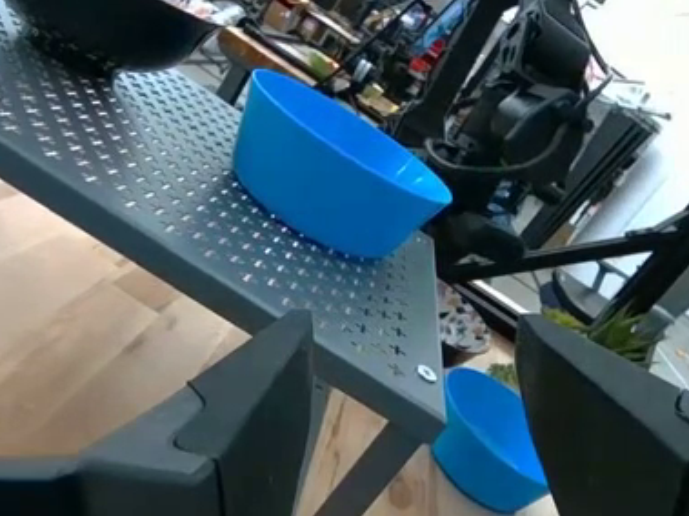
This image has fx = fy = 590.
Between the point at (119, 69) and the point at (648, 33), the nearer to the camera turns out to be the point at (119, 69).
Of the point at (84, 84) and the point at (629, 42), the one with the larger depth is the point at (629, 42).
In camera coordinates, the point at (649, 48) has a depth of thirteen feet.
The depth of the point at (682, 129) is twelve feet.
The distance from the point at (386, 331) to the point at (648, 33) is fourteen feet.
